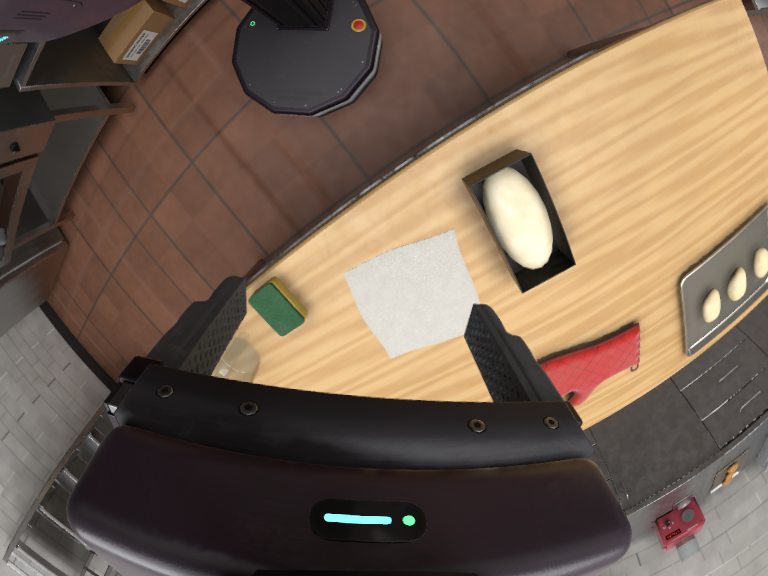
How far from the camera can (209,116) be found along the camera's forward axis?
1.242 meters

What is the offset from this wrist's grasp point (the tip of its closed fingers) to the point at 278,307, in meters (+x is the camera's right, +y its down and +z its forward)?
(-0.171, 0.024, 0.408)

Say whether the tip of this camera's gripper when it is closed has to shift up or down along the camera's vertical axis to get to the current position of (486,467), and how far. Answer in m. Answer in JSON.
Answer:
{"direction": "down", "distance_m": 0.028}

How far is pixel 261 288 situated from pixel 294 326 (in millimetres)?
90

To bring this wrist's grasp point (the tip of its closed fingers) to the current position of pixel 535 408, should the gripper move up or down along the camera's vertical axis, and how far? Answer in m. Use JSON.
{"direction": "down", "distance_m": 0.021}

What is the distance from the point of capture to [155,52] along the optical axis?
986 millimetres

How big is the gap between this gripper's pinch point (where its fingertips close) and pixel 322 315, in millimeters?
461

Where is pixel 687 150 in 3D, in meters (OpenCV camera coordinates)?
(0.564, -0.256, 0.415)

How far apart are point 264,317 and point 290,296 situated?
63 millimetres

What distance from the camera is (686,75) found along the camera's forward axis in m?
0.350

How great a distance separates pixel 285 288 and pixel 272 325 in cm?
7.3

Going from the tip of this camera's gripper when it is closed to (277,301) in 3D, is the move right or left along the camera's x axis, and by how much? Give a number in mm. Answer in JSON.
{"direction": "left", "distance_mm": 171}

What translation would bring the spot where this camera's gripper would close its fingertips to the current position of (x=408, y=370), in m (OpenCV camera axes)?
(0.061, 0.154, 0.498)

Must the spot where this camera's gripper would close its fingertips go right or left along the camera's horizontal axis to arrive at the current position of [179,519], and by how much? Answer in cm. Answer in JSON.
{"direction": "left", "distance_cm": 2.0}

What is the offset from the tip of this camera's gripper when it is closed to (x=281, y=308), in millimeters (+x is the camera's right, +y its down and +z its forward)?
(-166, 26, 409)

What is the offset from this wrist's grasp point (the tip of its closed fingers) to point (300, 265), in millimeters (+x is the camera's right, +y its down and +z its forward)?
(-130, -48, 404)

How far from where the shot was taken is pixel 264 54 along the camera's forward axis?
913 mm

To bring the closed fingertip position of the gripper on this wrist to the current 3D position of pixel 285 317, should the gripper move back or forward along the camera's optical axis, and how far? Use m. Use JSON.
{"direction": "forward", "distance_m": 0.417}

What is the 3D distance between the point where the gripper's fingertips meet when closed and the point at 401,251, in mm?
391

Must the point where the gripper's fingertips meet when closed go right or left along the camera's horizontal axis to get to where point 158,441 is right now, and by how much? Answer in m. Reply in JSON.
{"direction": "left", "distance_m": 0.031}
